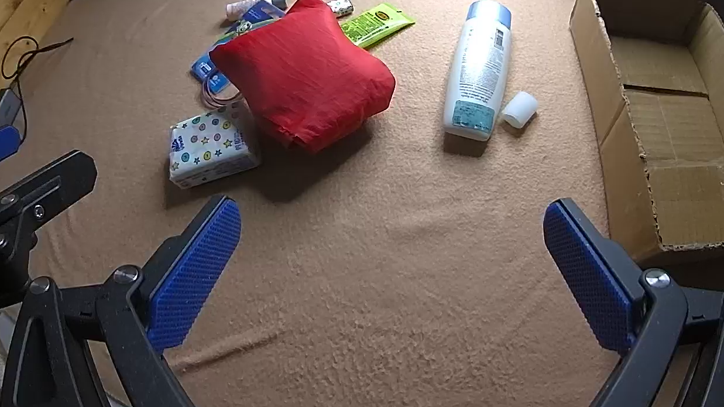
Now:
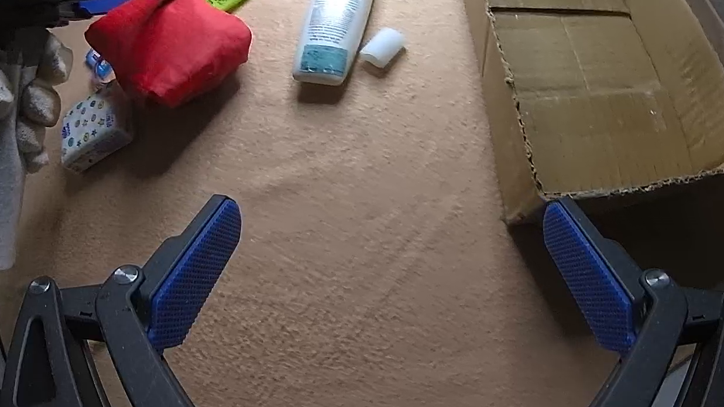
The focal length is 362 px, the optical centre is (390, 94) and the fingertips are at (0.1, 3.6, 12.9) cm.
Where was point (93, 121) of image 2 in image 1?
[217, 141]
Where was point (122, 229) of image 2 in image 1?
[243, 253]
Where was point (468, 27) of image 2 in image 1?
[586, 98]
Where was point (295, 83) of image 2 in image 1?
[440, 133]
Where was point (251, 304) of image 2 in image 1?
[391, 335]
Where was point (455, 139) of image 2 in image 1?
[577, 197]
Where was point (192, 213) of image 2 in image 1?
[331, 246]
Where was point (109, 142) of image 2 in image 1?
[234, 164]
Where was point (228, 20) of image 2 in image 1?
[372, 63]
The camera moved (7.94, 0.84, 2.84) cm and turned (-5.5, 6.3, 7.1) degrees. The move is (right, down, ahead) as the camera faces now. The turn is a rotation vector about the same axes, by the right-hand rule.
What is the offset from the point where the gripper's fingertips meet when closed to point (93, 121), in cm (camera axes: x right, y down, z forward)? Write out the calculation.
Same point in image 1: (217, 141)
Lens distortion: too large to triangulate
Depth ~ 21.8 cm
Right of the camera ~ -23.9 cm
Down from the camera ~ 2.2 cm
Offset = (right, down, depth) - fingertips = (-23.9, 2.2, 21.8) - (0.1, 3.6, 12.9) = (-24.0, -1.4, 8.9) cm
Between the fingers? no
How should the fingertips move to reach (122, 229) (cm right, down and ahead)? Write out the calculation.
Same point in image 1: (243, 253)
Lens distortion: too large to triangulate
Depth ~ 20.1 cm
Right of the camera ~ -20.0 cm
Down from the camera ~ 10.1 cm
Offset = (right, down, depth) - fingertips = (-20.0, 10.1, 20.1) - (0.1, 3.6, 12.9) = (-20.1, 6.5, 7.2) cm
Between the fingers? no
